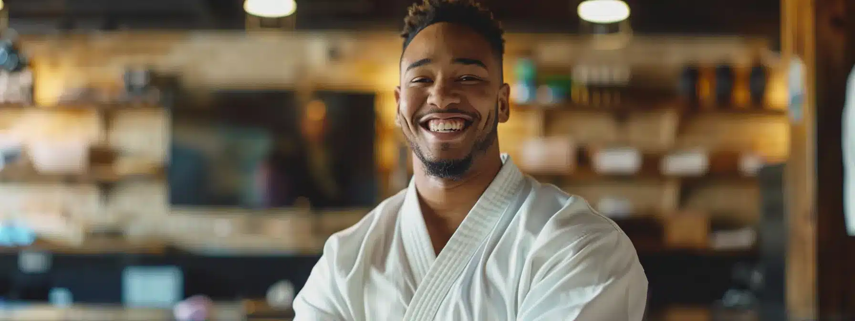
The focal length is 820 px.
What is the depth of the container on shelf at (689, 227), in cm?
483.6
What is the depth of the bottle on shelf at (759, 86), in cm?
483.6
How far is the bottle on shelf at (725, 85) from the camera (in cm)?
484.4
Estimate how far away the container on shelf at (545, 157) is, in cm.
479.7
